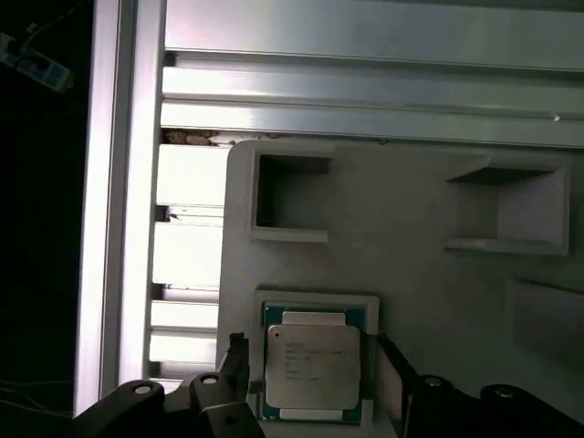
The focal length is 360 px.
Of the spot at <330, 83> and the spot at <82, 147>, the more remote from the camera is the spot at <82, 147>.
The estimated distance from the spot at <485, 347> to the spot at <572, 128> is 121 millimeters.
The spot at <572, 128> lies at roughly 185 millimeters from the camera.
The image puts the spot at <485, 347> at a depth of 177 millimeters.
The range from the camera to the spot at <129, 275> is 184 millimeters.
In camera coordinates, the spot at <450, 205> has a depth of 177 millimeters.
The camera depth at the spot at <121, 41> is 185 millimeters.
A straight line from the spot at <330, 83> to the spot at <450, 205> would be 86 millimeters long.
